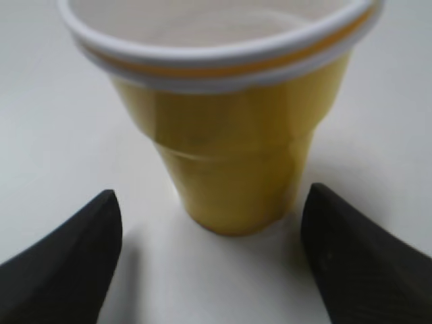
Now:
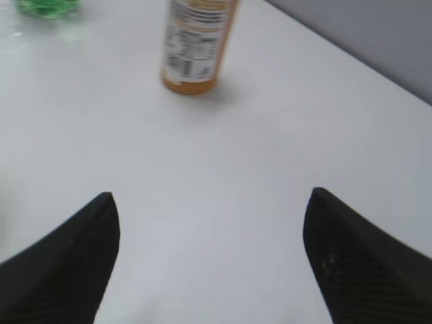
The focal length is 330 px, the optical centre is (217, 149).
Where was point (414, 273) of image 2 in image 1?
on the gripper
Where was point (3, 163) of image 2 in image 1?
out of view
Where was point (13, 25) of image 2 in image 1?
out of view
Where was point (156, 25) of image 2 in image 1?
out of view
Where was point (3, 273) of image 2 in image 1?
on the gripper
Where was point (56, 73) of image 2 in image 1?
out of view
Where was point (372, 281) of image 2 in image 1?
on the gripper
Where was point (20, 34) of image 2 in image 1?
out of view
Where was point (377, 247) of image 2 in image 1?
on the gripper
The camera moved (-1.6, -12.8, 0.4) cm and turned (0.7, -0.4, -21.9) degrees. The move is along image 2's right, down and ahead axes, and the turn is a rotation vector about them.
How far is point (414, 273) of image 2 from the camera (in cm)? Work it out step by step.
In image 1: it moves with the camera, so can't triangulate
Estimated depth ≈ 7.1 cm
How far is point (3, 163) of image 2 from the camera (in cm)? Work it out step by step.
In image 1: out of view, so can't triangulate
Estimated depth ≈ 23.3 cm
